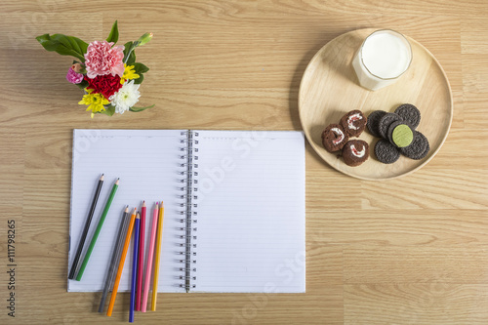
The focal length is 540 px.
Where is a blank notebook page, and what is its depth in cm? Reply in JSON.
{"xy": [250, 213], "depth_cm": 85.6}
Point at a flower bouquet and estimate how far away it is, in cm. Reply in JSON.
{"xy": [102, 70], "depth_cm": 75.5}
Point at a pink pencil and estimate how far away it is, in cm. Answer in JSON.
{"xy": [149, 259], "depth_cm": 84.3}
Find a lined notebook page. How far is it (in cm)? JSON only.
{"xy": [137, 184], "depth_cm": 86.2}
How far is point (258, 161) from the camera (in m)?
0.860
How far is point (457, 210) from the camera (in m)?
0.854
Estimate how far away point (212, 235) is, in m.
0.854
